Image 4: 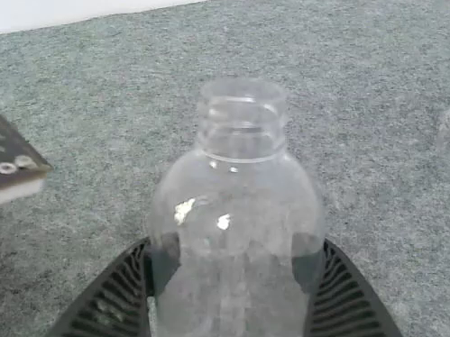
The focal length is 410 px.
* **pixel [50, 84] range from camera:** 37.6 cm
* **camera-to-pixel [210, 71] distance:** 39.1 cm
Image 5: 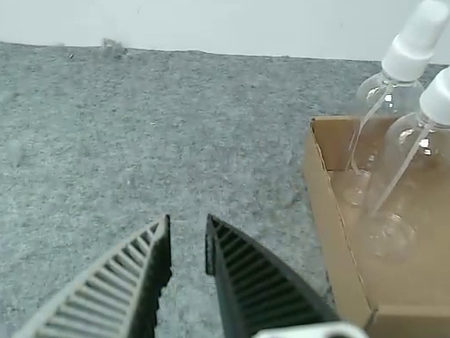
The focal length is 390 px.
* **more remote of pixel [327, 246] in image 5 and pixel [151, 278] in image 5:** Pixel [327, 246] in image 5
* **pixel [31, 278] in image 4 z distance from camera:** 25.2 cm
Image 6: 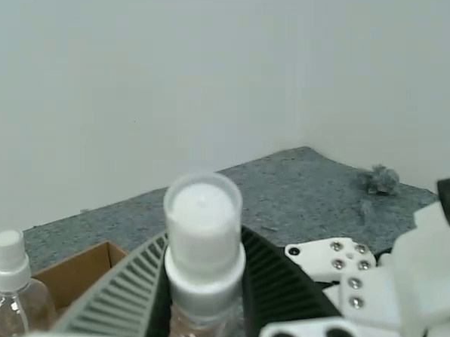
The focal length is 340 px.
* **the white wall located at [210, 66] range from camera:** 62.6 cm
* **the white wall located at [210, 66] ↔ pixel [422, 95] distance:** 39.9 cm
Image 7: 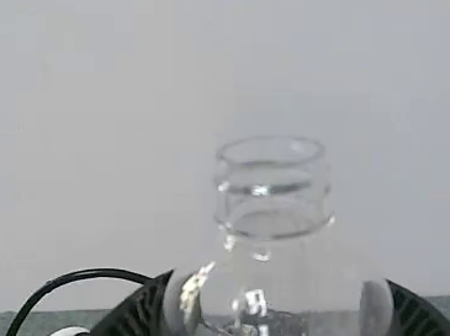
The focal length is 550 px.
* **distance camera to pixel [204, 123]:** 54.1 cm
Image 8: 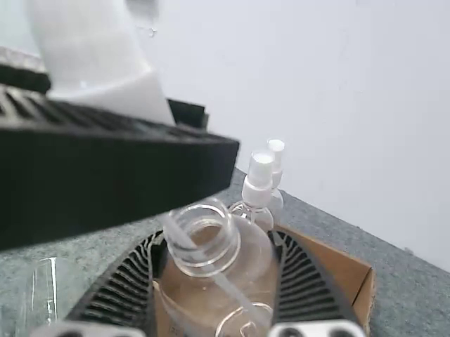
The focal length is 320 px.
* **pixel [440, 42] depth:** 37.9 cm
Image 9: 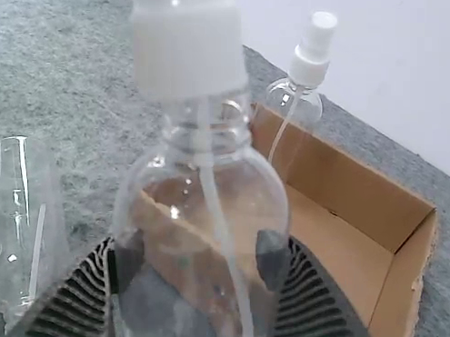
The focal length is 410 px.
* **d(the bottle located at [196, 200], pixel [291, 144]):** 21.4 cm
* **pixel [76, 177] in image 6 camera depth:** 52.4 cm
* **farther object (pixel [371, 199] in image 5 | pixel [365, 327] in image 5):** Pixel [371, 199] in image 5
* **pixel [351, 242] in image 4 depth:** 26.8 cm
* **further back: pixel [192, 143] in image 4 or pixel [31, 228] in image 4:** Pixel [192, 143] in image 4
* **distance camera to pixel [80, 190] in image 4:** 29.5 cm
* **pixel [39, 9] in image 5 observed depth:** 47.2 cm
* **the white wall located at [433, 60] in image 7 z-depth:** 51.6 cm
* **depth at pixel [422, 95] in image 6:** 64.1 cm
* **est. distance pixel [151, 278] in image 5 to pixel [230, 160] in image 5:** 24.2 cm
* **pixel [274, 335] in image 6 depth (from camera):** 7.4 cm
